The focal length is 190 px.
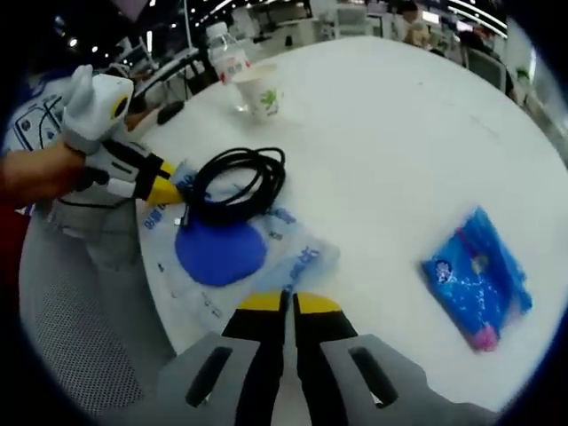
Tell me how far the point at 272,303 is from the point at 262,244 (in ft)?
0.237

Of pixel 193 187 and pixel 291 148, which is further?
pixel 291 148

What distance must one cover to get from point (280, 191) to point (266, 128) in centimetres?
12.4

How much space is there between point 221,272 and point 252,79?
23.0 cm

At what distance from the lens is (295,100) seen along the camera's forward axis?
289 millimetres

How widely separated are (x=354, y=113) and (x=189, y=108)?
43.0 centimetres

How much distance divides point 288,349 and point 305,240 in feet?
0.303

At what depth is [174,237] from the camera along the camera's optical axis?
0.622ft

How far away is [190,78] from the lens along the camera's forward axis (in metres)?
1.257

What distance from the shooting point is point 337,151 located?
0.205 m

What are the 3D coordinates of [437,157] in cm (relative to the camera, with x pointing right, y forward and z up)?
(18.3, 17.0, 6.3)

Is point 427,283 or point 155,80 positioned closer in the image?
point 427,283

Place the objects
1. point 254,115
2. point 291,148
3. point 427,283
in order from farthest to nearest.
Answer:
point 254,115 > point 291,148 > point 427,283

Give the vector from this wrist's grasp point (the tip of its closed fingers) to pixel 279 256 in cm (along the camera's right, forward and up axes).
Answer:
(-1.9, 2.7, 1.5)

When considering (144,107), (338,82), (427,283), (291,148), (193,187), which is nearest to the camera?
(427,283)

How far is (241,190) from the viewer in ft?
0.640

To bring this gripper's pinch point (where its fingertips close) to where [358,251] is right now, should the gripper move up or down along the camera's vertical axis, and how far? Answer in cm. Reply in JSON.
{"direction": "up", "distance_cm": 2.1}

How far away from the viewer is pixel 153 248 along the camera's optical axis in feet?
0.629

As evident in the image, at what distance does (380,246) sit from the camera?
0.465ft

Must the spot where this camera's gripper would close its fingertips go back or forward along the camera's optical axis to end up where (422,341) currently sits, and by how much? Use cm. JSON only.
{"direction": "back", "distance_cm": 3.7}

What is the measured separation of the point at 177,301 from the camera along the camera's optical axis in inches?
5.87

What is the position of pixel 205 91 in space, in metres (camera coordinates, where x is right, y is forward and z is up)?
(-0.256, 0.462, 0.365)

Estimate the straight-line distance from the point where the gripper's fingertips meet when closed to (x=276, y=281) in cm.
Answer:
2.6

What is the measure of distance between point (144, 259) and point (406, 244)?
0.294 meters

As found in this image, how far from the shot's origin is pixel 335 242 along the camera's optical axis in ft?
0.501

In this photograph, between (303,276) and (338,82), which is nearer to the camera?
(303,276)

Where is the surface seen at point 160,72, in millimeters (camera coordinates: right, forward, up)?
(-471, 432, 507)
